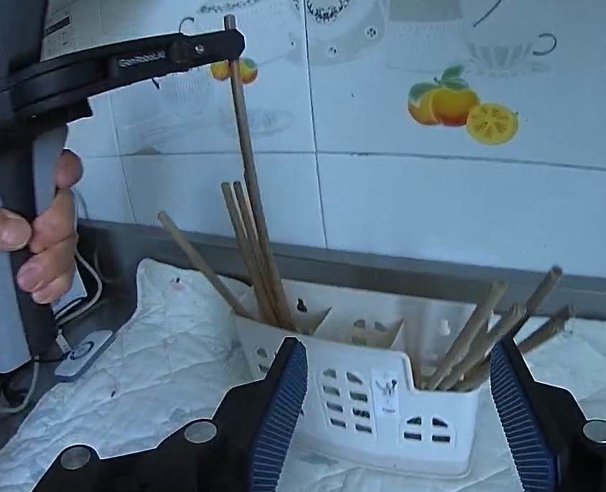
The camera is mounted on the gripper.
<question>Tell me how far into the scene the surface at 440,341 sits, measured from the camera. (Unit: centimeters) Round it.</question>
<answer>33 cm</answer>
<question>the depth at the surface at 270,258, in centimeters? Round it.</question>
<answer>38 cm</answer>
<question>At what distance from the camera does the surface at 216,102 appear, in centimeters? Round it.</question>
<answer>49 cm</answer>
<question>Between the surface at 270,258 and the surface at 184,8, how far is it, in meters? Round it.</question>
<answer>0.32 m</answer>
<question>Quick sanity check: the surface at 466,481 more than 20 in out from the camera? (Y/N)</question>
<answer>N</answer>
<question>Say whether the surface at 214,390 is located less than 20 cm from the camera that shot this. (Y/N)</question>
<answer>N</answer>
